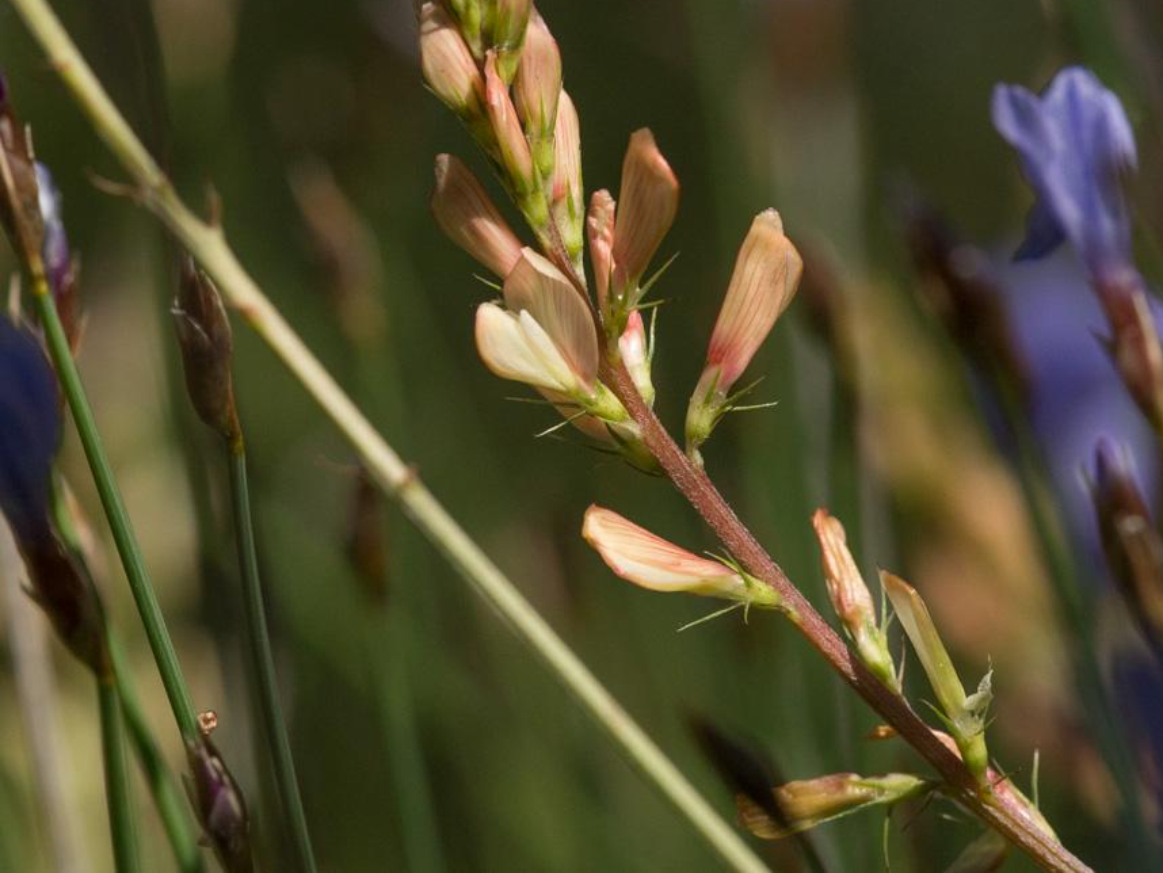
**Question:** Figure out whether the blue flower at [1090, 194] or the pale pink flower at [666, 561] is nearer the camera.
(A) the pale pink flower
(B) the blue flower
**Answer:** (A)

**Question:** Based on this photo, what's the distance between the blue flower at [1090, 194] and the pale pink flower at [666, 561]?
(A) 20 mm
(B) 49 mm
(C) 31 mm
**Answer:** (B)

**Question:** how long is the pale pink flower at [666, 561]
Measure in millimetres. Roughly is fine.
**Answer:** 10 mm

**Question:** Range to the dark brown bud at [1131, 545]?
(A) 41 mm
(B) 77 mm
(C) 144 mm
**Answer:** (C)

